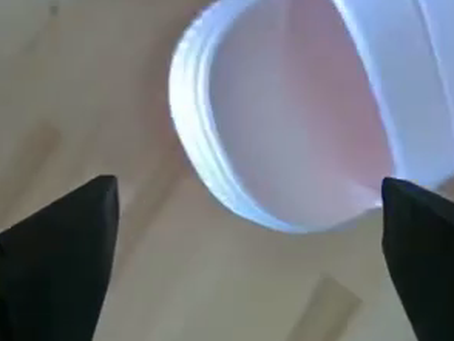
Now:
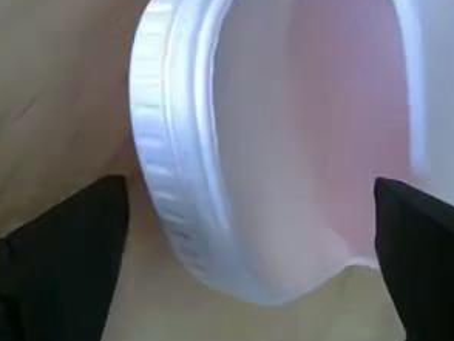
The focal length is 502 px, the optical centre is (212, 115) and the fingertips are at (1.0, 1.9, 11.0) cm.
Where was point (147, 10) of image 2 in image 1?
[178, 47]
